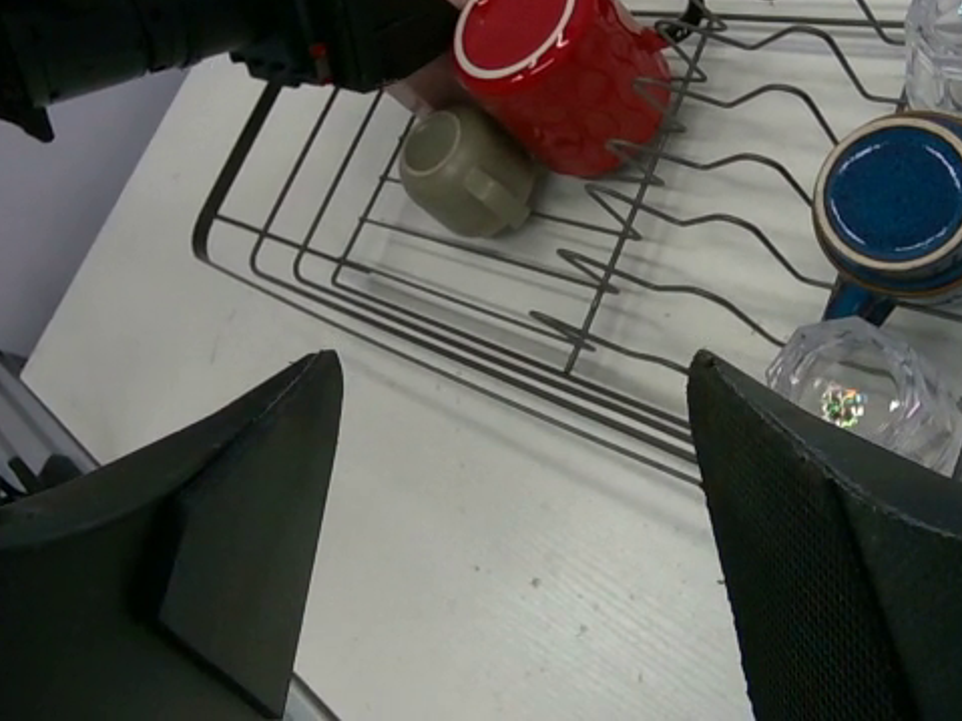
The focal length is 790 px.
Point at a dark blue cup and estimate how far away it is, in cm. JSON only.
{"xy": [918, 203], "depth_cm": 24.4}
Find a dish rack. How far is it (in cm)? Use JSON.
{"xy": [575, 318], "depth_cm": 42.0}
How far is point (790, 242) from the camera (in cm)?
36.8
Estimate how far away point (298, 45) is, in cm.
36.3
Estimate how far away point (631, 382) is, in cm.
38.8
